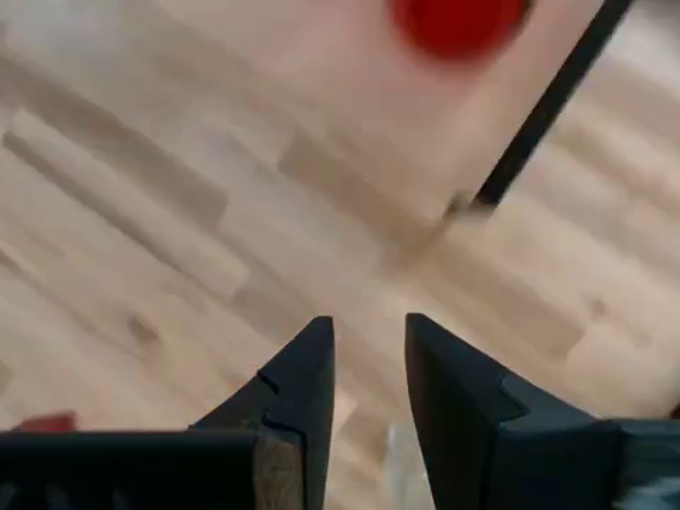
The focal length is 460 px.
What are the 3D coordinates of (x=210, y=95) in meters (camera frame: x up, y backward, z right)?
(0.142, -0.404, -0.115)

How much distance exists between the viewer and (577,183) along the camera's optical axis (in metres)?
0.37

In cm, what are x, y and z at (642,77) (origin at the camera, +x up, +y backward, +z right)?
(13.6, -35.6, 23.1)

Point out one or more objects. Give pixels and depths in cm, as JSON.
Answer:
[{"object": "round red vase", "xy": [459, 20], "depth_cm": 20.6}]

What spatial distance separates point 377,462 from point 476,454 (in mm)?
368

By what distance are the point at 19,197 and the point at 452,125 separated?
413mm

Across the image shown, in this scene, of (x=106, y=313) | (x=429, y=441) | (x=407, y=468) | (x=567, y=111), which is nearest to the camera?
(x=429, y=441)

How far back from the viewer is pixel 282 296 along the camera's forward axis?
15.95 inches

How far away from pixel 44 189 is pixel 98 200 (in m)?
0.06

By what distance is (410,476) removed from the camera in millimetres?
397

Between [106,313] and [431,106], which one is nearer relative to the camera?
[431,106]

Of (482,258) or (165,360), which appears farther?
(165,360)

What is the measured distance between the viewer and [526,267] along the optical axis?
1.233 ft

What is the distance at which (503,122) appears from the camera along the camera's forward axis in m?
0.37

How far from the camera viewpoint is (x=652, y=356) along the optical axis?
36.6 cm

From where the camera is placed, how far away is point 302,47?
391 mm

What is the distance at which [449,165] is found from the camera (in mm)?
380

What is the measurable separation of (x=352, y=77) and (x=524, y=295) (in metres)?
0.23
